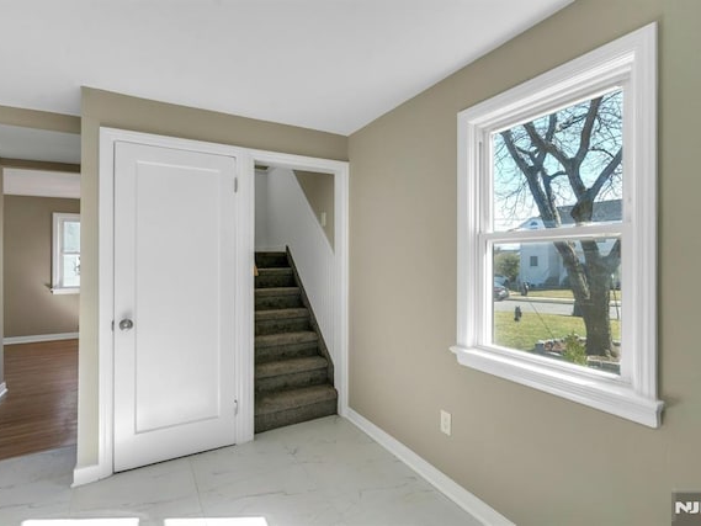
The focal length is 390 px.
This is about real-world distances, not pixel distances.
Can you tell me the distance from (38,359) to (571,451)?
6430 millimetres

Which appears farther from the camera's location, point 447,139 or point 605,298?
point 447,139

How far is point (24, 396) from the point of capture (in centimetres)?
394

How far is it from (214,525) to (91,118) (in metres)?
2.40

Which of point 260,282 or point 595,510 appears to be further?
point 260,282

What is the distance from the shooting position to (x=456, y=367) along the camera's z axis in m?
2.19

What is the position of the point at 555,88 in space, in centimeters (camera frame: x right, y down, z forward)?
(88, -75, 167)

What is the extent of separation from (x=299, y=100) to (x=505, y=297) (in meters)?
1.77

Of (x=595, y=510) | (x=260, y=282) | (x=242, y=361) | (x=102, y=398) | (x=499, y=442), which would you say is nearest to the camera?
(x=595, y=510)

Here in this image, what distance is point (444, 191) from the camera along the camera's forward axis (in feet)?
7.45

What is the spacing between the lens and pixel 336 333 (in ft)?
11.0

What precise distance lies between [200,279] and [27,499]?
59.3 inches

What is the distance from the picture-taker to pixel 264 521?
1.98 m

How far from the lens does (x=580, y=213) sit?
1.64 m

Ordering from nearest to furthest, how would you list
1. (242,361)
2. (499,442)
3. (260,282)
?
(499,442), (242,361), (260,282)

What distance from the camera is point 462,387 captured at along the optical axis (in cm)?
215

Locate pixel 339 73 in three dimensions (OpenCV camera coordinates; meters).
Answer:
(-0.06, -1.06, 2.20)

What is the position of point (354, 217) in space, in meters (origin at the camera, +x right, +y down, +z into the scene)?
(0.03, -0.37, 3.21)

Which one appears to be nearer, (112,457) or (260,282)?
(112,457)

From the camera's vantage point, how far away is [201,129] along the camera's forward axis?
2.73m

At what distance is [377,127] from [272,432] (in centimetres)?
245

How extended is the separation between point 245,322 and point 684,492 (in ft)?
8.13

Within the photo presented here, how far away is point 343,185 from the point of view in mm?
3267
